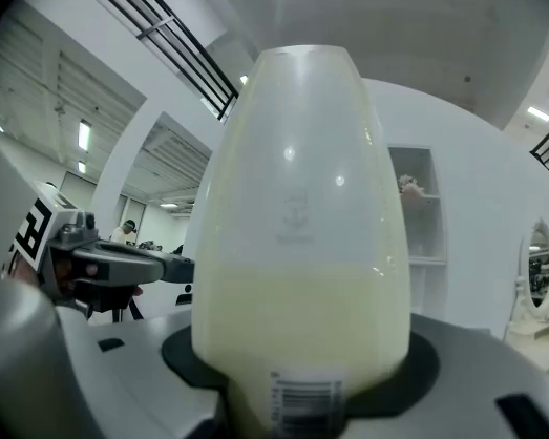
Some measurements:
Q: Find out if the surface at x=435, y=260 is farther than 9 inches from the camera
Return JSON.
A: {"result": true}
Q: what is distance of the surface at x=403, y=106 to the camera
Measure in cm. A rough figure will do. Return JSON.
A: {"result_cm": 92}
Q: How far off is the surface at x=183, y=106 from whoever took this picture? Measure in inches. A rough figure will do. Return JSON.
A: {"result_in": 54}
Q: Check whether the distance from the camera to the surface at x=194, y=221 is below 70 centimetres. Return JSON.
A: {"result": false}
